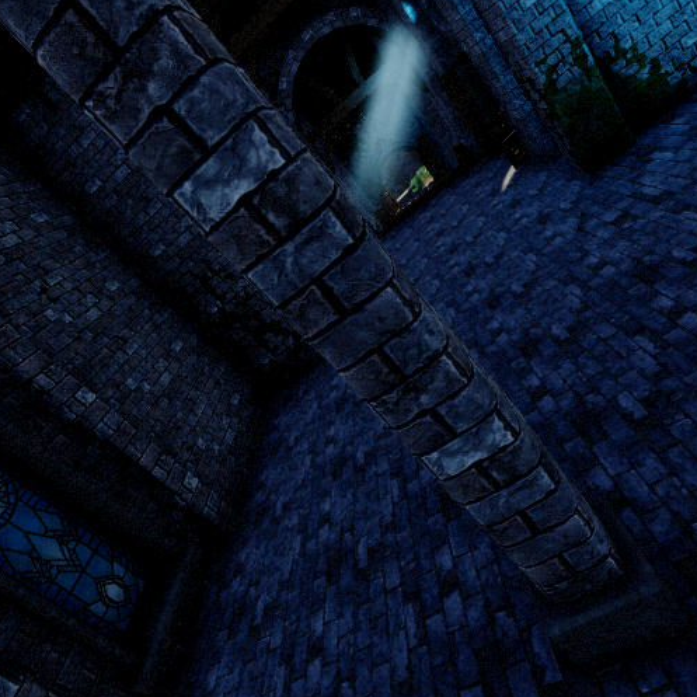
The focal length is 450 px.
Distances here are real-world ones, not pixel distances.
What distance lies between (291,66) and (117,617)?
1541 centimetres

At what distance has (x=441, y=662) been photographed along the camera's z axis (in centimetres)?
354

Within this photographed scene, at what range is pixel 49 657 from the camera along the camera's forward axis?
178 inches

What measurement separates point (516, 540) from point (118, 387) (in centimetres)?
614

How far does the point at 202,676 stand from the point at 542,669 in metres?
3.87

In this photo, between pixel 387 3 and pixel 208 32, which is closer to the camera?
pixel 208 32

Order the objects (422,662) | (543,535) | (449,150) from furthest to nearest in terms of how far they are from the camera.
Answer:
(449,150) > (422,662) > (543,535)

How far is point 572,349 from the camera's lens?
4968 mm

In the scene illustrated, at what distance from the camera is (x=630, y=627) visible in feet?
8.75

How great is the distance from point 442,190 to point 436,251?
15.0 ft

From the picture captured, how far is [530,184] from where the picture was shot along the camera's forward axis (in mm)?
9243

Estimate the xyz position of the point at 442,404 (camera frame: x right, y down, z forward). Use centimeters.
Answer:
(43, 25, 210)

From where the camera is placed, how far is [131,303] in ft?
26.6

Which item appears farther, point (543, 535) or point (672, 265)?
point (672, 265)

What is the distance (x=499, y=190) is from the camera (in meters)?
10.2

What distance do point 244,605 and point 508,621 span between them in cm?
341

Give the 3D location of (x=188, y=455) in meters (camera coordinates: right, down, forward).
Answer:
(-2.53, 1.66, 7.19)

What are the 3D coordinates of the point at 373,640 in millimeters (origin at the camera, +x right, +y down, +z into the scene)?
(217, 2517, 4066)

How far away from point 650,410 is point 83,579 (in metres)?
6.22

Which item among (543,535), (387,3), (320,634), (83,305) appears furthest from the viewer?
(387,3)

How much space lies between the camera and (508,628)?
339 centimetres

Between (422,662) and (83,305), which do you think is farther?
(83,305)

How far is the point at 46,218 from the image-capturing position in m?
7.54
